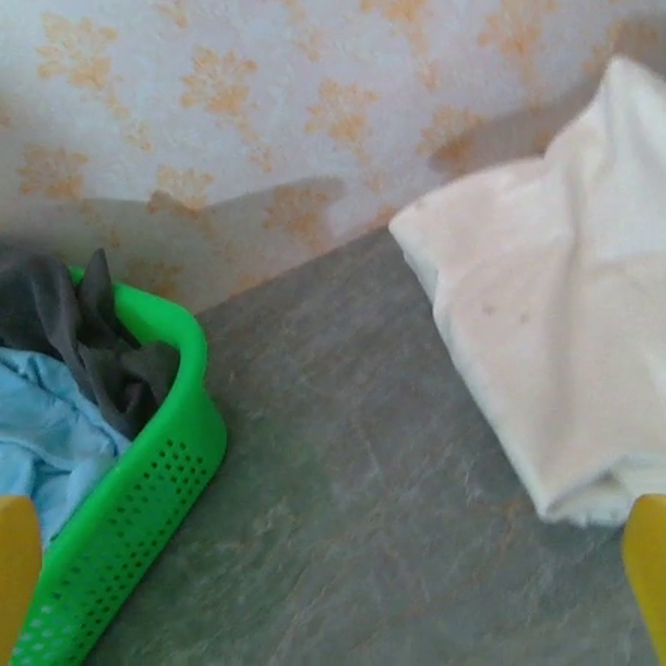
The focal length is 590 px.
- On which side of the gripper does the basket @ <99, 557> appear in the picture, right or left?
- left
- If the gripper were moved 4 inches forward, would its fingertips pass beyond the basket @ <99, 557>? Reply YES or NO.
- NO
